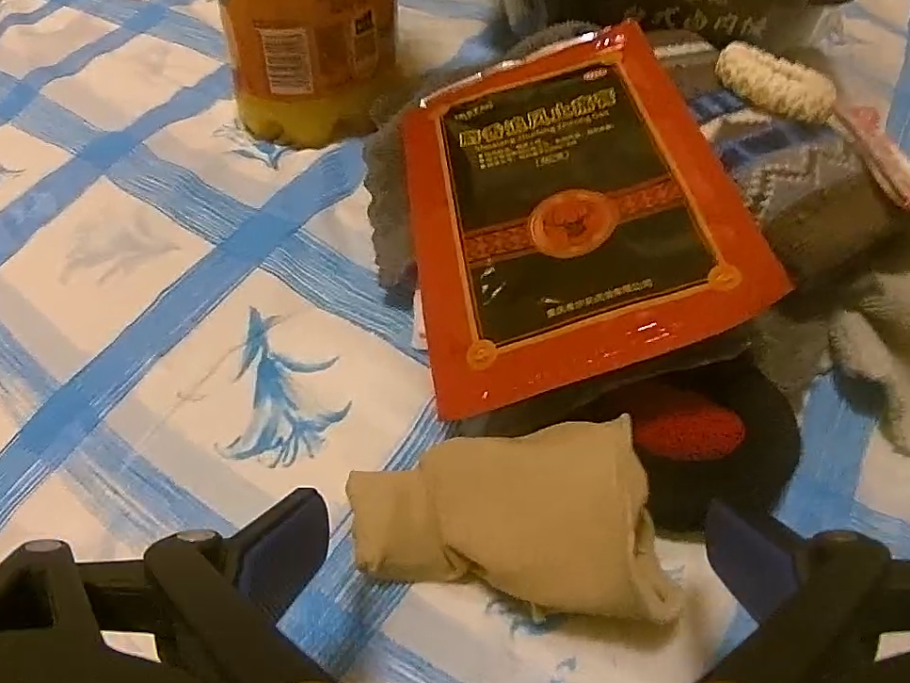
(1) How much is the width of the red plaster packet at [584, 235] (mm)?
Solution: 109 millimetres
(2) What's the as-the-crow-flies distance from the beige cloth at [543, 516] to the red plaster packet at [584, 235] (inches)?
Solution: 3.7 inches
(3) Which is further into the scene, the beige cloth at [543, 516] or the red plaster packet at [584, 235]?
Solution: the red plaster packet
